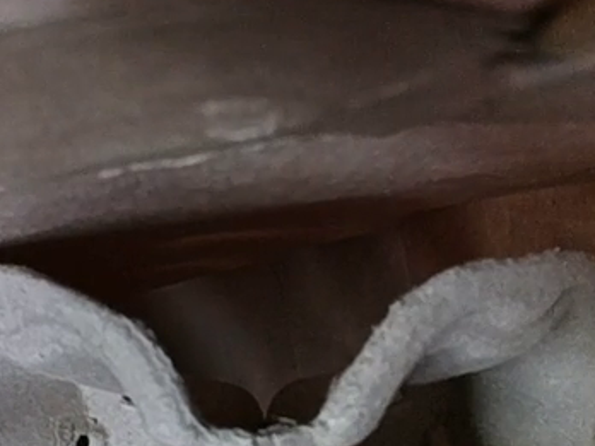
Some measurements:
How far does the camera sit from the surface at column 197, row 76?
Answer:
roughly 0.07 metres
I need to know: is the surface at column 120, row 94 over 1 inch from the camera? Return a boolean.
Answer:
true
